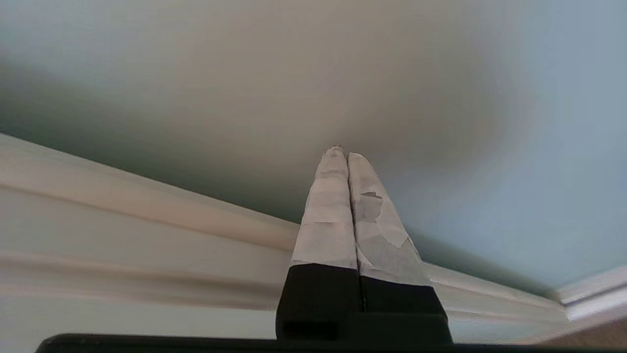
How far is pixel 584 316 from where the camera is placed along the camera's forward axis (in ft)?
1.540

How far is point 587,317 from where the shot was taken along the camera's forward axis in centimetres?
47.5
